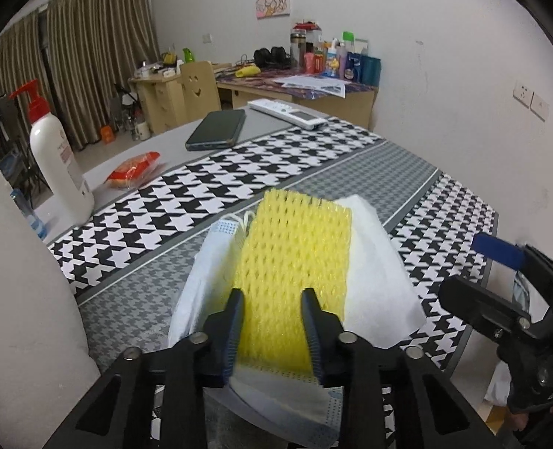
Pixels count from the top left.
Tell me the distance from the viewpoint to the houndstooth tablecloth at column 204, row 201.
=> 23.2cm
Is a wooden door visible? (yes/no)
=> no
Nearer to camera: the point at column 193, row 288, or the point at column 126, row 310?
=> the point at column 193, row 288
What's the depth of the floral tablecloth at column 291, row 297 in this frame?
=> no floral tablecloth in view
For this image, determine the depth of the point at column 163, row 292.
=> 15.6cm
